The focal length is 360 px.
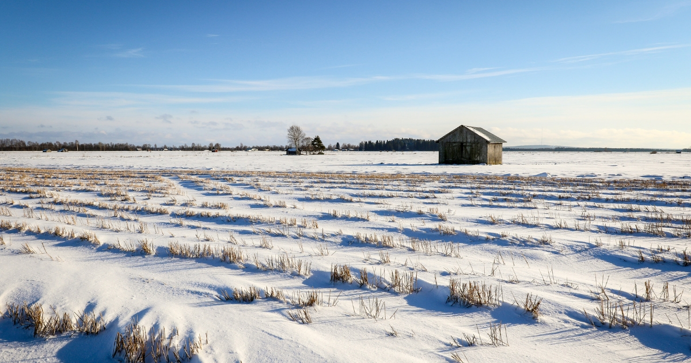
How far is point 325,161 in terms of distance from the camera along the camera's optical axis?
57531 millimetres

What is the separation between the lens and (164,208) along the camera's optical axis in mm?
10766

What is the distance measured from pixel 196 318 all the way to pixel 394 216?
6.19 m

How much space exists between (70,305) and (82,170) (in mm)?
38287

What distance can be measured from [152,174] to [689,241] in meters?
30.5

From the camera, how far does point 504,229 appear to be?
767 cm

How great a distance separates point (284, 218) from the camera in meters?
9.09

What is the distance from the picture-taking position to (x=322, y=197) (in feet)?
42.5

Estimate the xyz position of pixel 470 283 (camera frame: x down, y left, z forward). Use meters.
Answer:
(1.13, -1.38, 3.96)

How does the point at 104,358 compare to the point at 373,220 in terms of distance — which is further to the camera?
the point at 373,220

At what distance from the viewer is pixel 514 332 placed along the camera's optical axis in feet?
10.8

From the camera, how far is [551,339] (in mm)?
3180

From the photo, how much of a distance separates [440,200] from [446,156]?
3092cm

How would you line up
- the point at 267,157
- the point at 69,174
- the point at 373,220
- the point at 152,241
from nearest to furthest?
the point at 152,241
the point at 373,220
the point at 69,174
the point at 267,157

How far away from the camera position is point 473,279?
15.2 feet

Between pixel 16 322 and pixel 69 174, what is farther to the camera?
pixel 69 174

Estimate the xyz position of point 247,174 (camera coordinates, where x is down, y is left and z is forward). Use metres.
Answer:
(-0.51, 7.45, 27.30)

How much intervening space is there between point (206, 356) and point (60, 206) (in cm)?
1162

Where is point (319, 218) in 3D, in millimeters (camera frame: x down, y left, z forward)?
(948, 680, 9281)

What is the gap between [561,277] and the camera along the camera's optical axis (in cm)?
480

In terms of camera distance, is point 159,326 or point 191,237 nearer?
point 159,326

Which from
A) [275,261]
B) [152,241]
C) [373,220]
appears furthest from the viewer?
[373,220]

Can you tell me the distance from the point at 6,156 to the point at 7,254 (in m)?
97.3
